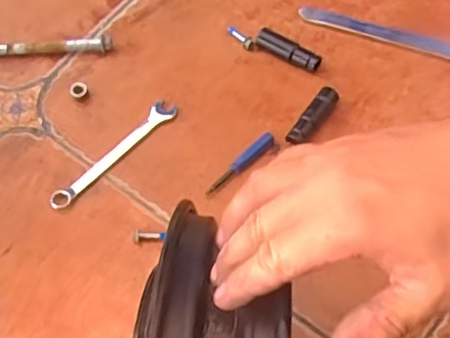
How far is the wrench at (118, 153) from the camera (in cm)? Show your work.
Edge pixels: (50, 206), (170, 106)
Actual size across the view ≈ 17.1 cm
Apparent size = √((170 - 50)² + (206 - 106)²) = 156 px
Focal length ≈ 570 px
Distance from the camera = focal length · actual size / apparent size = 570 · 17.1 / 156 = 62.5 cm
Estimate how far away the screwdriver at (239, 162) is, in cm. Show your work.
Edge pixels: (206, 192), (273, 136)
Actual size across the view ≈ 9.4 cm
Apparent size = √((273 - 206)² + (192 - 136)²) = 87 px
Distance from the camera = focal length · actual size / apparent size = 570 · 9.4 / 87 = 61.6 cm
